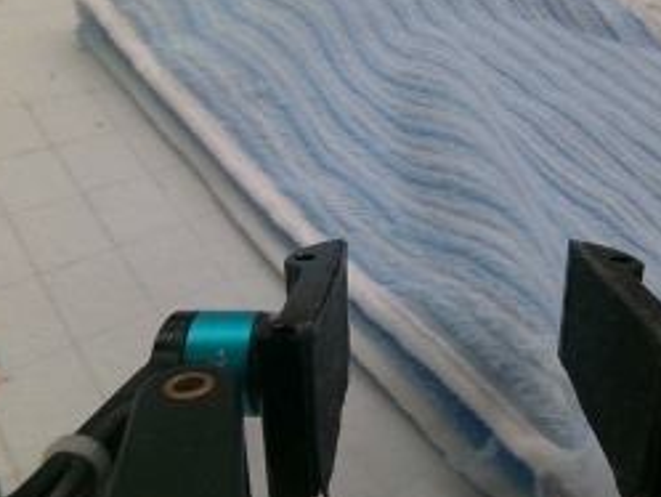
Prompt: Find the distance between the towel seen at (476, 142) and the camera.
a: 19.9 centimeters b: 37.8 centimeters c: 71.8 centimeters
Response: a: 19.9 centimeters

Prompt: what depth is the surface at (635, 97) at
a: 25.7 centimeters b: 15.6 centimeters
Response: a: 25.7 centimeters

Prompt: How far into the scene is the surface at (142, 128), counting from the camera?
a: 20.2 centimeters b: 28.3 centimeters
Response: a: 20.2 centimeters

Prompt: Which is farther out, the surface at (622, 410) or the surface at (277, 59)?
a: the surface at (622, 410) b: the surface at (277, 59)
Response: b: the surface at (277, 59)

Prompt: i need the depth for the surface at (62, 200)
a: 5.4 centimeters b: 17.5 centimeters c: 8.0 centimeters d: 11.8 centimeters
Response: b: 17.5 centimeters

Prompt: Please estimate how far the surface at (622, 410) lies from the towel seen at (476, 142).
a: 8.3 centimeters b: 22.6 centimeters c: 5.0 centimeters d: 13.7 centimeters
Response: d: 13.7 centimeters

Prompt: How far back from the lens is the surface at (529, 99)?
a: 89.7 centimeters b: 57.8 centimeters c: 37.2 centimeters d: 24.0 centimeters
Response: d: 24.0 centimeters

Prompt: Tell me how far into the scene the surface at (431, 62) sits, measured from the camera.
a: 23.9 centimeters b: 16.3 centimeters c: 11.1 centimeters
Response: a: 23.9 centimeters

